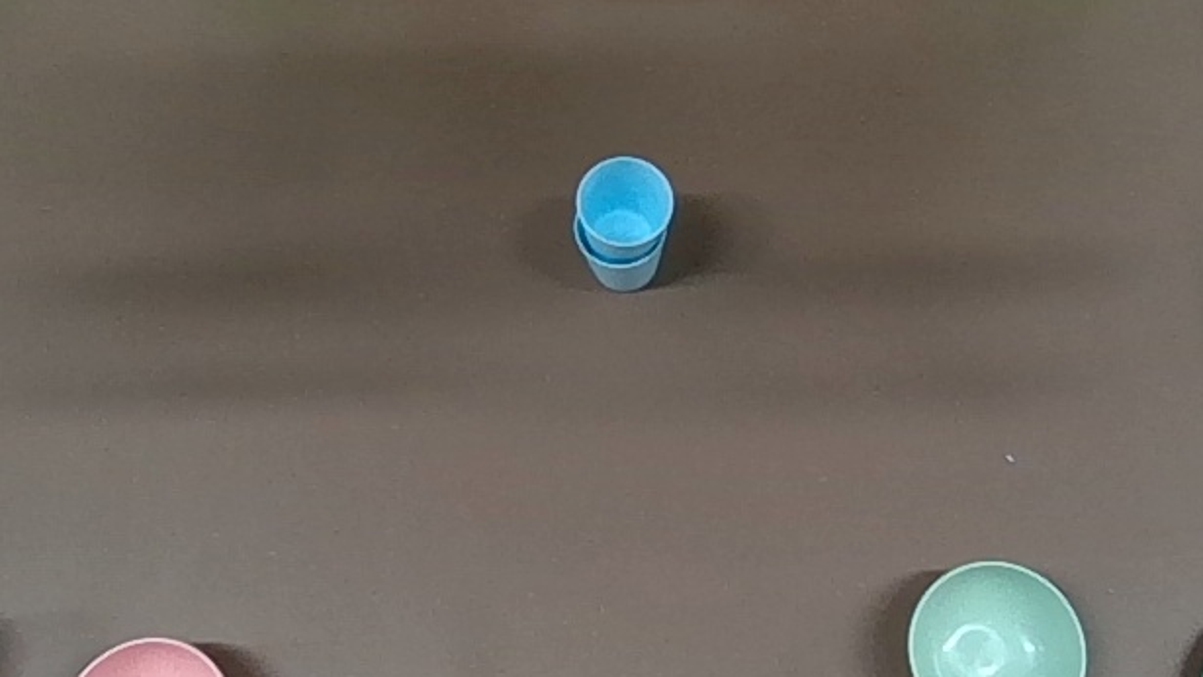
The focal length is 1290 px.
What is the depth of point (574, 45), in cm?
122.1
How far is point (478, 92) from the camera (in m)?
1.209
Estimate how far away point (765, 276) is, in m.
1.139
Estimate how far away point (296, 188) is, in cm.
118.4
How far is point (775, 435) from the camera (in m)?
1.086
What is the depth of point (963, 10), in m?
1.230
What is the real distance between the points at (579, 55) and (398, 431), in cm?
39.5
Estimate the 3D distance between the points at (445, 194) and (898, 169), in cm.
41.4
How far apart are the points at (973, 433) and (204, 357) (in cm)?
66.5
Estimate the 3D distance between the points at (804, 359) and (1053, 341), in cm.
21.4
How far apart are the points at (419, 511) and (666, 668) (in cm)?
24.1
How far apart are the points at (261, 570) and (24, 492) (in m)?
0.220
